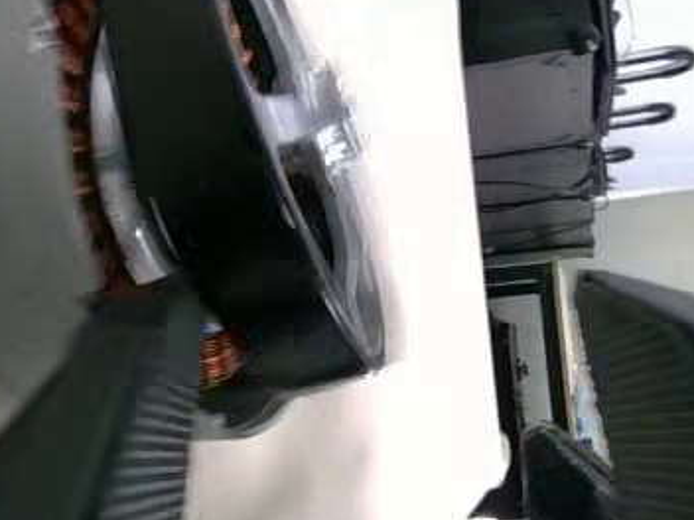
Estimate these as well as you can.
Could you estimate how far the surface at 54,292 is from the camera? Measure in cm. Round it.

10

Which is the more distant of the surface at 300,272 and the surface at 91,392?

surface at 300,272

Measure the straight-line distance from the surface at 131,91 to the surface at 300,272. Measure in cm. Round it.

3

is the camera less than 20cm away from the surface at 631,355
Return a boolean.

true

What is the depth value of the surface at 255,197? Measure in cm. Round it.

9

